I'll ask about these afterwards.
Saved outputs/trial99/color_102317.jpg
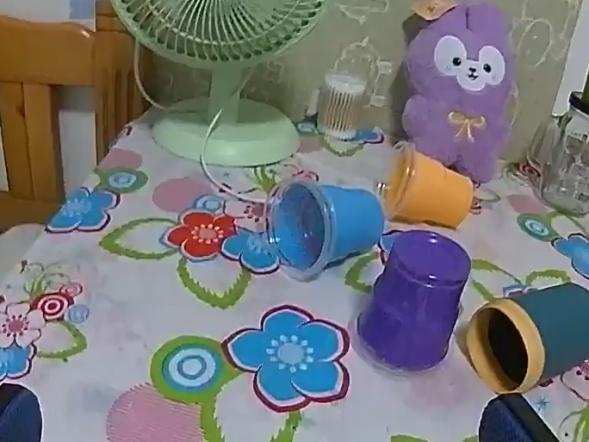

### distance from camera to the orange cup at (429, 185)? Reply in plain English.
The z-distance from the camera to the orange cup at (429, 185) is 472 millimetres.

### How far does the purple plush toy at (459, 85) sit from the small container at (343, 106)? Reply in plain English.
Between the small container at (343, 106) and the purple plush toy at (459, 85), the distance is 151 millimetres.

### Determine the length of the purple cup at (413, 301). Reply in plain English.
Judging from the image, the purple cup at (413, 301) is about 93 millimetres long.

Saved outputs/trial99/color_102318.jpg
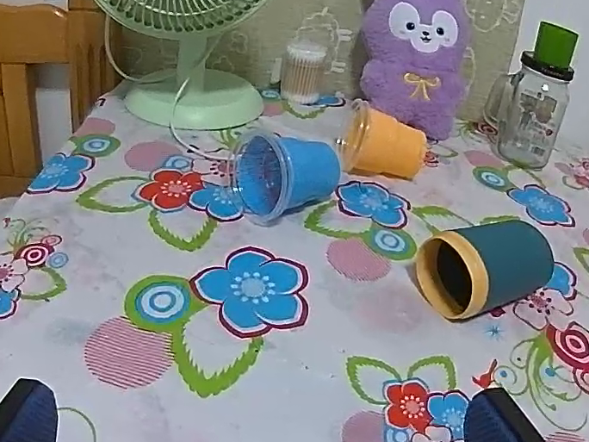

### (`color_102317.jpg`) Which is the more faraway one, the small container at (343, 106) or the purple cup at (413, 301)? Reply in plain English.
Between the small container at (343, 106) and the purple cup at (413, 301), the more distant from the lens is the small container.

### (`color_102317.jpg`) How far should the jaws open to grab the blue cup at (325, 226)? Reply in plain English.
The blue cup at (325, 226) has a width of 68 millimetres.

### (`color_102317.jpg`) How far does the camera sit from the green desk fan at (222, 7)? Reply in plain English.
The range from the camera to the green desk fan at (222, 7) is 440 millimetres.

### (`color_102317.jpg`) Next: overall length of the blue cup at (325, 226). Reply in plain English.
At full length, the blue cup at (325, 226) measures close to 96 millimetres.

